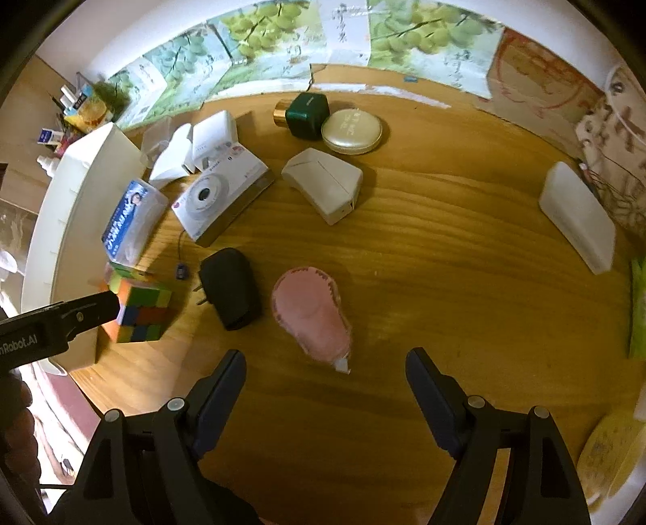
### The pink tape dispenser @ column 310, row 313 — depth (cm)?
Estimated at 16.5 cm.

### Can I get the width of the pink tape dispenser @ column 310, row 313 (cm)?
That'd be about 4.0 cm.

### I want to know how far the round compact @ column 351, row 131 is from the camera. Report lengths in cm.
It's roughly 18.1 cm from the lens.

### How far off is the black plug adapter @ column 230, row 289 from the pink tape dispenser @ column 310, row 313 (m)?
approx 0.060 m

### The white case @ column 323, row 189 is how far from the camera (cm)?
Estimated at 16.8 cm.

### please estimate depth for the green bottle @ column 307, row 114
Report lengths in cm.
The green bottle @ column 307, row 114 sits about 16.8 cm away.

